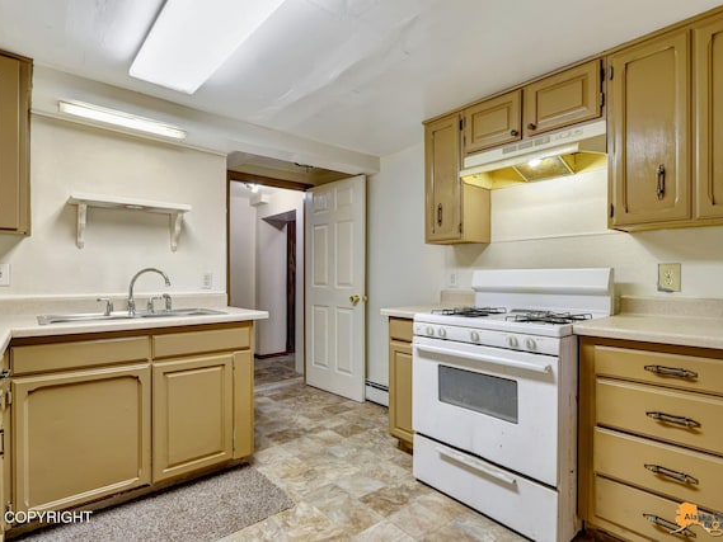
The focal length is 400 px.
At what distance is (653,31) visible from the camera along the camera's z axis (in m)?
1.72

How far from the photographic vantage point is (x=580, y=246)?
7.56 ft

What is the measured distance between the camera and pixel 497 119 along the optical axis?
2303 millimetres

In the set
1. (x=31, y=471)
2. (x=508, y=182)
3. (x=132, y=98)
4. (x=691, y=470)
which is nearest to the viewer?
(x=691, y=470)

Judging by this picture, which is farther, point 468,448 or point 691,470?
point 468,448

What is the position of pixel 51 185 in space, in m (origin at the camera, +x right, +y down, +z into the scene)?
(-1.76, -0.48, 2.28)

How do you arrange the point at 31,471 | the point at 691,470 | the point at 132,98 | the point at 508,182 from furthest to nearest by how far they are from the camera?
1. the point at 508,182
2. the point at 132,98
3. the point at 31,471
4. the point at 691,470

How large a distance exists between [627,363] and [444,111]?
5.75 ft

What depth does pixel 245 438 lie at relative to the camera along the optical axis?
2.33 metres

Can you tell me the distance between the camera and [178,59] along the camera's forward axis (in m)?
1.78

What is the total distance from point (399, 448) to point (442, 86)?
2198mm

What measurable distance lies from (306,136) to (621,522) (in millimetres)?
2761

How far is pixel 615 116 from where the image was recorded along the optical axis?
186 cm

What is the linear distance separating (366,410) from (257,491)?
4.55 ft

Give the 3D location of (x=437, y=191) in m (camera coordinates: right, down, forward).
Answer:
(0.50, -0.53, 2.67)

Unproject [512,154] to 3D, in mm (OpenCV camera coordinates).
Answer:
(815, -631, 2180)

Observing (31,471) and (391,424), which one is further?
(391,424)

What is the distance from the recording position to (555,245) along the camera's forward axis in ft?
7.91

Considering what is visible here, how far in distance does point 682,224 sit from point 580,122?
65 centimetres

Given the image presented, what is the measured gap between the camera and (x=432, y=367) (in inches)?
84.4

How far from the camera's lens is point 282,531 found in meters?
1.78

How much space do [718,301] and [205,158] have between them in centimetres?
306

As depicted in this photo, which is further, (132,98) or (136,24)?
(132,98)
